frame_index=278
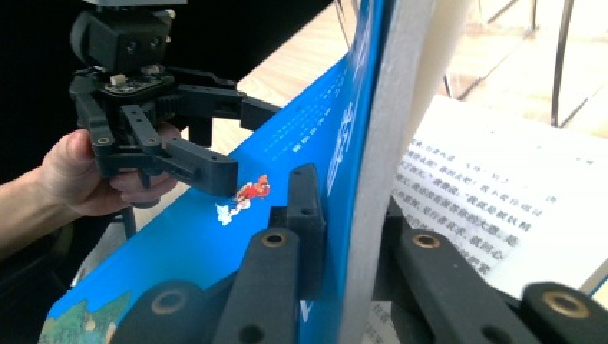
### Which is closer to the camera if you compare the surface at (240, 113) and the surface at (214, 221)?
The surface at (214, 221).

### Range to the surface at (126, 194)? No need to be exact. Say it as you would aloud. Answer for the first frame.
Twenty-four centimetres.

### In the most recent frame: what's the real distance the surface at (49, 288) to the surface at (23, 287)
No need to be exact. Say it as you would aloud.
Five centimetres.

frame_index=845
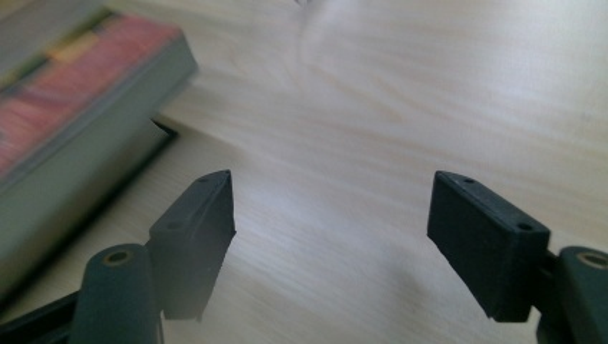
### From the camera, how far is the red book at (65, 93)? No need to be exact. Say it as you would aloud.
Eleven centimetres.

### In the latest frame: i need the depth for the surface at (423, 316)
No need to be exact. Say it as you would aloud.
Eleven centimetres.

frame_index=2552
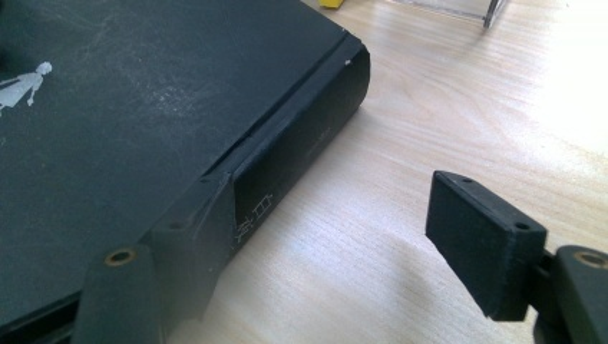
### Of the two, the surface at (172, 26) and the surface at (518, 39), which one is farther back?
The surface at (518, 39).

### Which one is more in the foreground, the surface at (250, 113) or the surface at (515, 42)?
The surface at (250, 113).

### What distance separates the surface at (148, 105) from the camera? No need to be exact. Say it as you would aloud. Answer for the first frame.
Twenty-one centimetres.

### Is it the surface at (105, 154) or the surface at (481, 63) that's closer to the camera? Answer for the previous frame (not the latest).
The surface at (105, 154).

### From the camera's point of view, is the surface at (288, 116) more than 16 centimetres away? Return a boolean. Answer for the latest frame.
False

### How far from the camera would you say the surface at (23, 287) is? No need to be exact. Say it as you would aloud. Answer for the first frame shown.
Thirty-three centimetres.

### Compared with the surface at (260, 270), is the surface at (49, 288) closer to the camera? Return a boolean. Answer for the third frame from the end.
False

